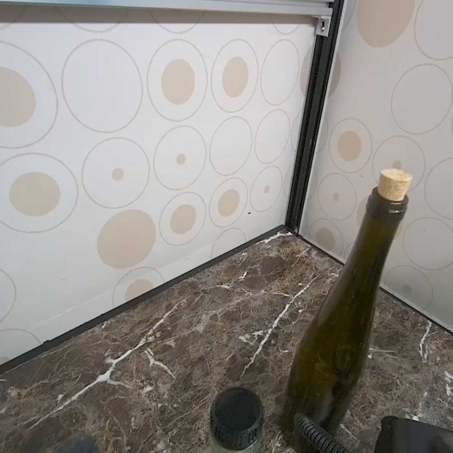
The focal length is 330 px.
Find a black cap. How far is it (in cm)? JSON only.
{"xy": [238, 407], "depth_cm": 17.5}
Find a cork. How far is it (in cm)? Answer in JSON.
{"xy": [396, 179], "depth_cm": 23.7}
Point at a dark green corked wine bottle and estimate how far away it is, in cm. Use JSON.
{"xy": [333, 346], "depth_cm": 31.9}
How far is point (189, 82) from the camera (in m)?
0.512
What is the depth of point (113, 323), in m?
0.550
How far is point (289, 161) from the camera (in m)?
0.772
